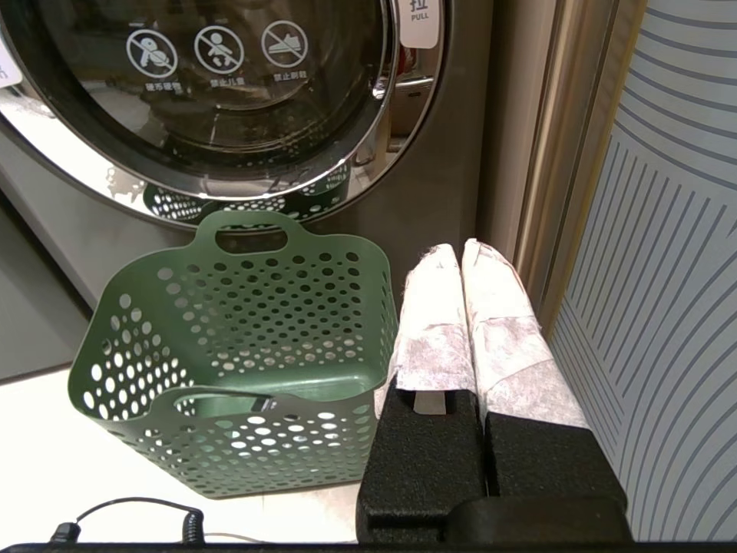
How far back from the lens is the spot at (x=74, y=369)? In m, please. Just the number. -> 0.59
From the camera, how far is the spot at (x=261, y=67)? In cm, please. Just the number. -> 60
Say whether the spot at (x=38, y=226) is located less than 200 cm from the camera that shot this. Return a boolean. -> True
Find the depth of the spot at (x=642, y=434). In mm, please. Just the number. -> 348
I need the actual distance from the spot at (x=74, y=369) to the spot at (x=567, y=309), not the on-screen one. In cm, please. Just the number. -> 54
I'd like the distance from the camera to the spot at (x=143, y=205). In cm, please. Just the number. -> 71
